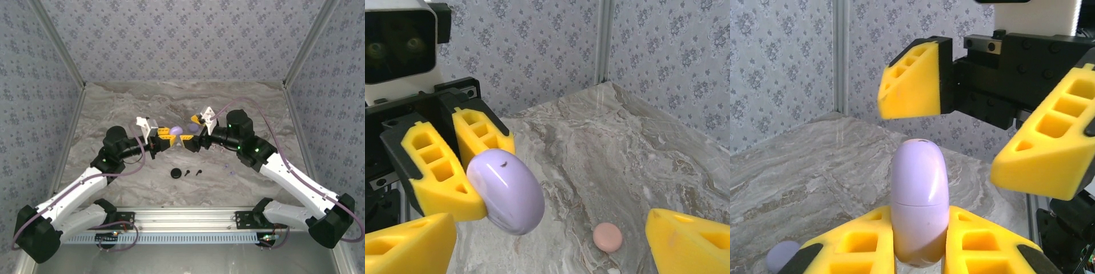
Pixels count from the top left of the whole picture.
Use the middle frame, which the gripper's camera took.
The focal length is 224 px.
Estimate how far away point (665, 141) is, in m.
0.57
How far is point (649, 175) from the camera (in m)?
0.49
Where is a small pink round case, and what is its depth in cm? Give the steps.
Position in the image: (608, 236)
Endpoints: (597, 247), (617, 227)
Size in the image = √((617 − 597)² + (247 − 227)²) = 28 px
True size ≈ 4.9 cm
Depth = focal length × true size / size in the image = 224 × 4.9 / 28 = 39.2 cm
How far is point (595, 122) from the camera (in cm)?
65.4
